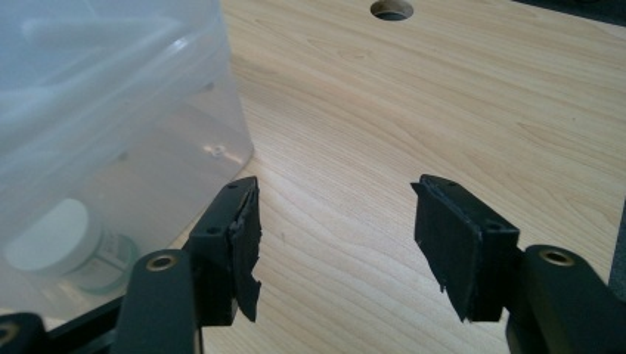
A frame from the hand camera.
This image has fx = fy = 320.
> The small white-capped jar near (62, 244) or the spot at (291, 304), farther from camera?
spot at (291, 304)
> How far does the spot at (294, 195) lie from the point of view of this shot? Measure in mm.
233
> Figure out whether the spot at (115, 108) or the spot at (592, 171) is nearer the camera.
spot at (115, 108)
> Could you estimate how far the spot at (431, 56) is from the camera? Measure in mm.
316
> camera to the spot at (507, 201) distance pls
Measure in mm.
222
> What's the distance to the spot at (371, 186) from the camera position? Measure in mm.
235
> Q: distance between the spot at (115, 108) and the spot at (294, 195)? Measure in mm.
127
